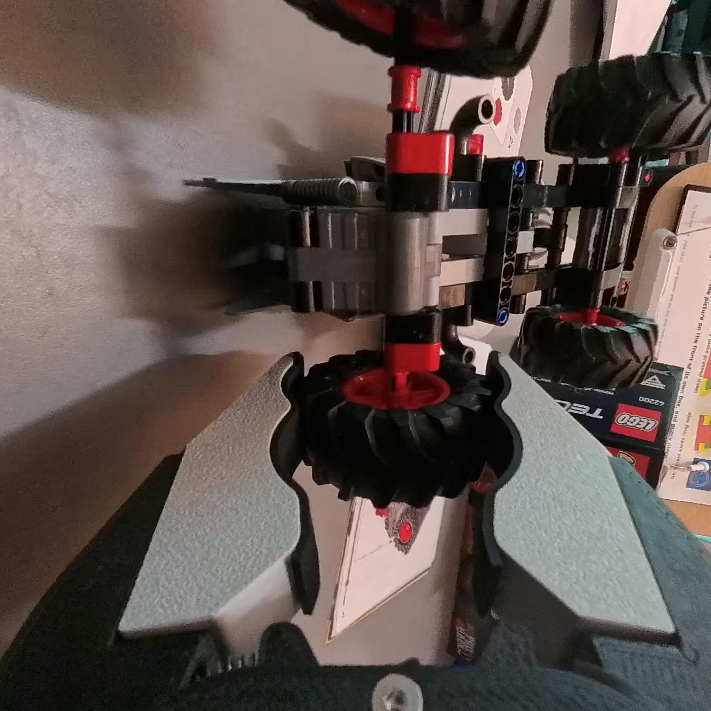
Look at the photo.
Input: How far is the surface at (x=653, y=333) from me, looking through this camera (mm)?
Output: About 172 mm from the camera.
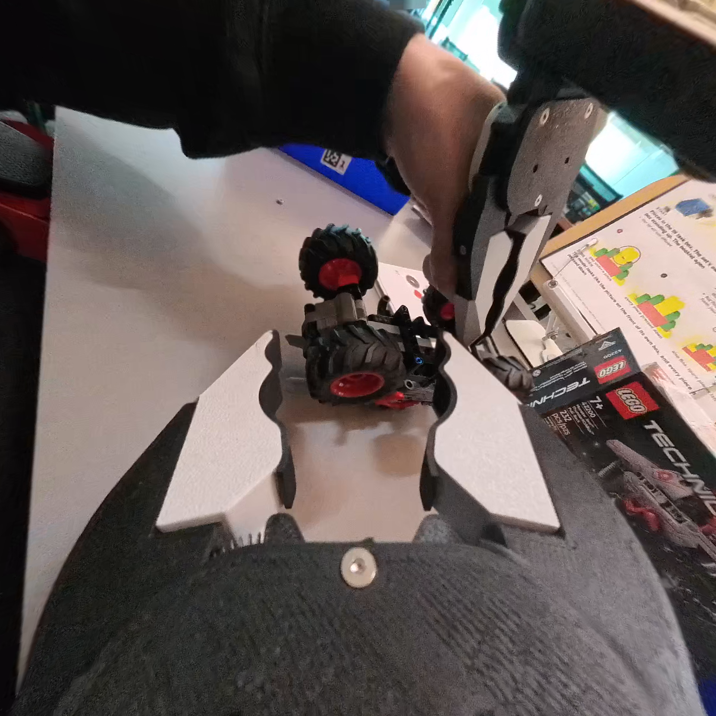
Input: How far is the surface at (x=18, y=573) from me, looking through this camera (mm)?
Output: About 126 mm from the camera.
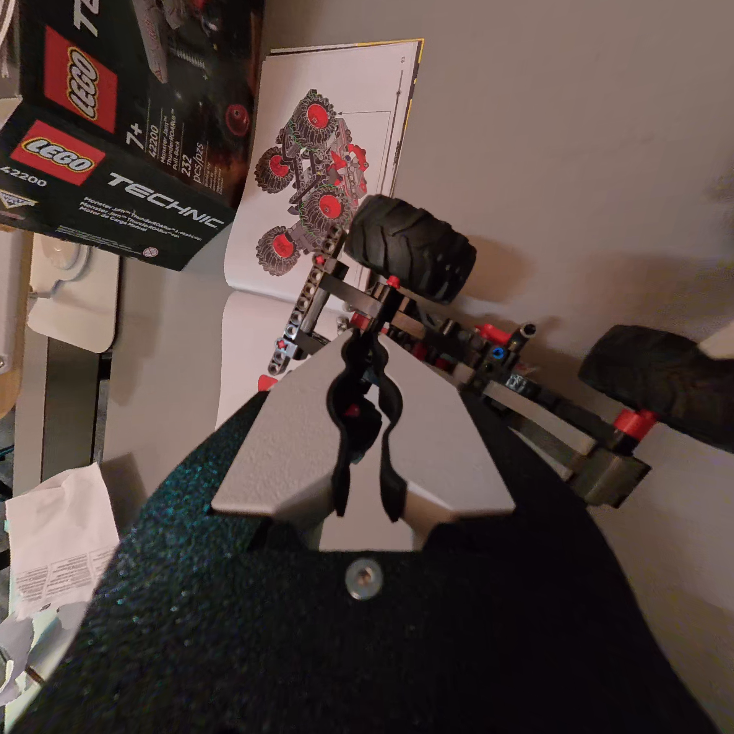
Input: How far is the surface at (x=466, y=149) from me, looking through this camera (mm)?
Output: About 207 mm from the camera.
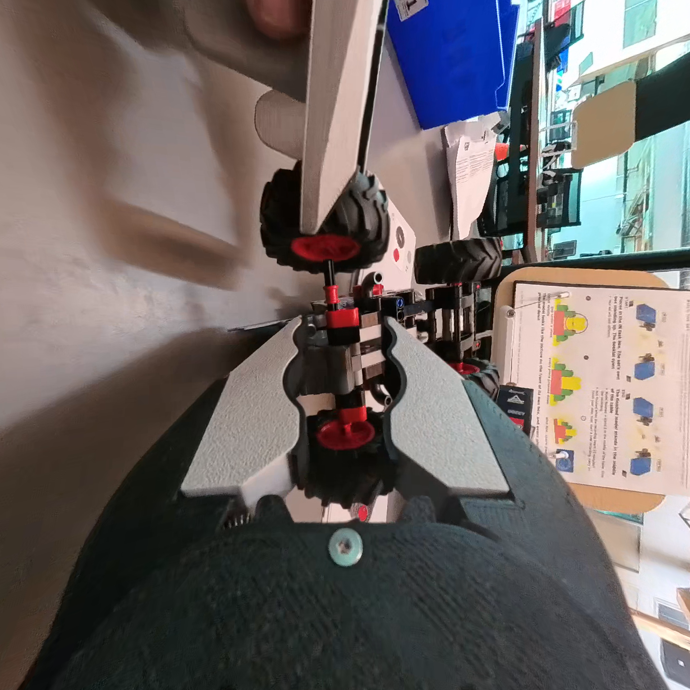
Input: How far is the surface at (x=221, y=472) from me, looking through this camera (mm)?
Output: About 65 mm from the camera.
